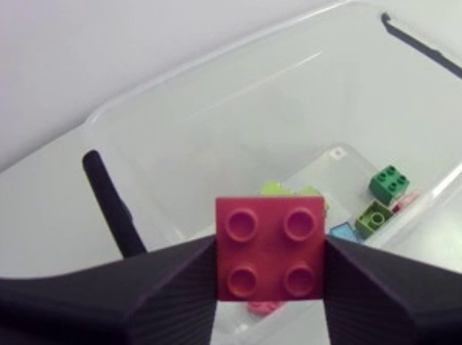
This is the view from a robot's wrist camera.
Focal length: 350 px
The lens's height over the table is 32.9 cm.
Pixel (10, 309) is 28.9 cm above the table.
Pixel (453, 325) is 28.6 cm above the table.
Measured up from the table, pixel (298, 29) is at 17.0 cm.
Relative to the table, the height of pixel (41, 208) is 0.0 cm.
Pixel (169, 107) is 15.6 cm above the table.
